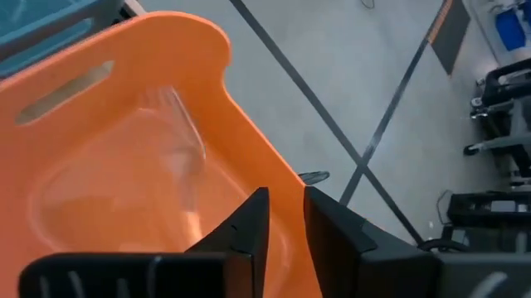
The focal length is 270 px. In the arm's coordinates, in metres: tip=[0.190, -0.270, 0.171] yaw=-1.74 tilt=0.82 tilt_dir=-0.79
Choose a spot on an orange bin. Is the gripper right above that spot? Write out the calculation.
Orange bin: pixel (124, 98)
Where the gripper would land: (175, 212)
Gap right in the image ≈ -0.058 m
Gap up in the image ≈ 0.085 m
Image right, in the arm's axes = (cos(yaw), sin(yaw)) = (cos(-1.74), sin(-1.74)) = (-0.168, -0.986)
Image up, in the arm's axes = (-sin(yaw), cos(yaw)) = (0.986, -0.168)
Move = gap right * image right + gap up * image up = -0.058 * (-0.168, -0.986) + 0.085 * (0.986, -0.168) = (0.094, 0.043) m
New position = tip + move = (0.190, -0.270) + (0.094, 0.043) = (0.284, -0.227) m
Length of the move = sqrt(0.094^2 + 0.043^2) = 0.103 m
Lined up (within 0.02 m)? 0.103 >= 0.02, so no
